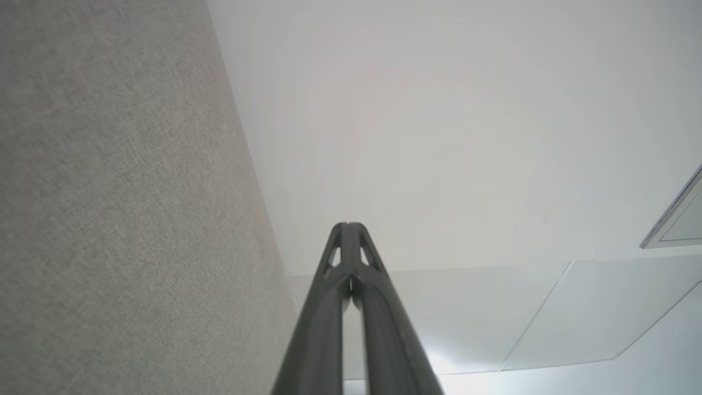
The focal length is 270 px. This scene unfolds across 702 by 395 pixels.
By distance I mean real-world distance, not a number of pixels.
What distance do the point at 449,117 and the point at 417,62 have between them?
94mm

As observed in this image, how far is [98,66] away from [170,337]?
19.2cm

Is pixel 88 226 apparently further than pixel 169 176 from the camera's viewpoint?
No

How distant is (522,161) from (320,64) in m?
0.351

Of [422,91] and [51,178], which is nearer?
[51,178]

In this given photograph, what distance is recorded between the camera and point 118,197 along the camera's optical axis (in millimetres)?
163

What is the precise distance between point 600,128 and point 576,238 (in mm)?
244

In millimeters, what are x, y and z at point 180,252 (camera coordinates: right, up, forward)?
(-135, -51, 217)

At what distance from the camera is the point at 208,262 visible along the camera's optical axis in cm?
25.2

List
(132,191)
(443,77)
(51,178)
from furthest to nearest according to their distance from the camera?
(443,77)
(132,191)
(51,178)

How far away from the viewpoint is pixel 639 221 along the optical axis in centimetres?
49.3

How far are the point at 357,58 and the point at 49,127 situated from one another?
31.1 centimetres

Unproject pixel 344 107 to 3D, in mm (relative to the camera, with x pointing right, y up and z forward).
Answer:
(-2, 120, 385)

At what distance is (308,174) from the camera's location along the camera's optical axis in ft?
1.474

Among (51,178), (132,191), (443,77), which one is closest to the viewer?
(51,178)

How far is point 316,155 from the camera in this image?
1.407 ft

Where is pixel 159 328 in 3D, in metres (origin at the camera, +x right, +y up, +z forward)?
(-0.134, -0.101, 0.189)

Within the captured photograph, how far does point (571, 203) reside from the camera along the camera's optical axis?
470 mm

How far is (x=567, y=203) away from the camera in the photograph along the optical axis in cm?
47.0

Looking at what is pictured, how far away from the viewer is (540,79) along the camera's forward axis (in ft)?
1.167

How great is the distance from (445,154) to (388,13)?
0.712 feet

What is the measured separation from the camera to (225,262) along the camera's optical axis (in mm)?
282

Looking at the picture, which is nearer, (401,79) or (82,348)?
(82,348)
